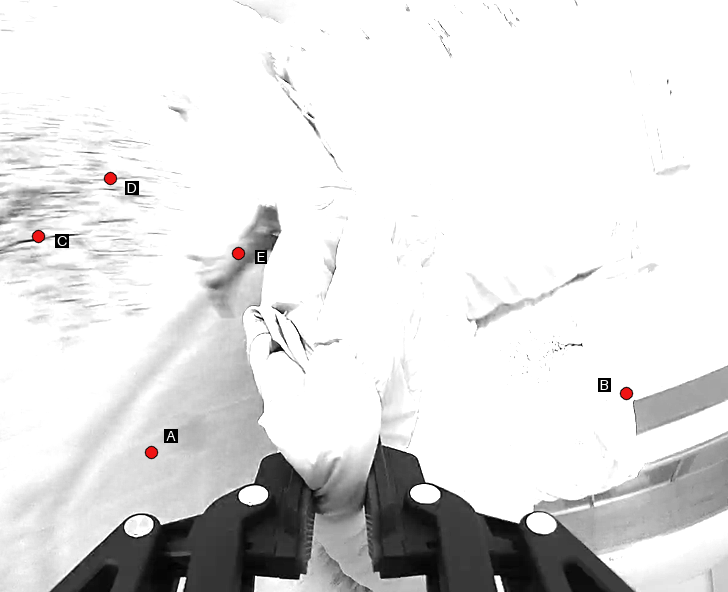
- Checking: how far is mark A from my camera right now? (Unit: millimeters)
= 116
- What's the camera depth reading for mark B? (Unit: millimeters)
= 490
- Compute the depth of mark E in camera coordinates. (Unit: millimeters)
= 209
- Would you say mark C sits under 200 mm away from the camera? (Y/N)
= Y.
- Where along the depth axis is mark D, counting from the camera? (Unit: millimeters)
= 137
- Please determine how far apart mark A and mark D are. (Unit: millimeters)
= 120
